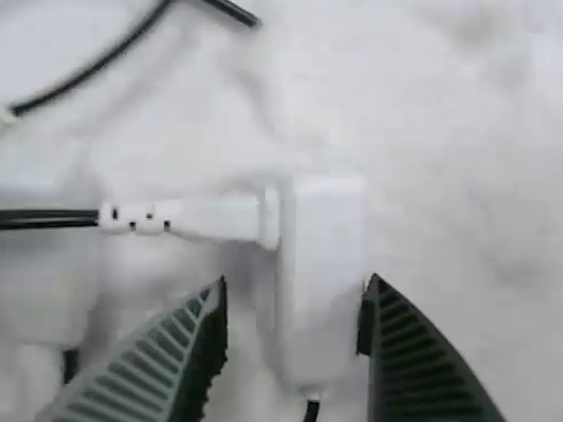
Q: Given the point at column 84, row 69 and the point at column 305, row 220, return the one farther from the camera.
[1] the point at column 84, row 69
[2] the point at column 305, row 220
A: [1]
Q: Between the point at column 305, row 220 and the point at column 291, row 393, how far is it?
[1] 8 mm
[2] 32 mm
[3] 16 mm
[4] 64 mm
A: [4]
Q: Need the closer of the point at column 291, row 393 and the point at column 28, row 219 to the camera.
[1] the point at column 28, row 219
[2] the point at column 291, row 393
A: [1]
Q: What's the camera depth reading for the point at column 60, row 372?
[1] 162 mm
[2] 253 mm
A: [1]
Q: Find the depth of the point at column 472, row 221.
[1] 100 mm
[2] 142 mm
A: [2]
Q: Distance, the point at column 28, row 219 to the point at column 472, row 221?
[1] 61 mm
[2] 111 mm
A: [2]
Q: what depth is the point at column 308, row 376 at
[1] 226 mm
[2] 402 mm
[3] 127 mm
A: [3]
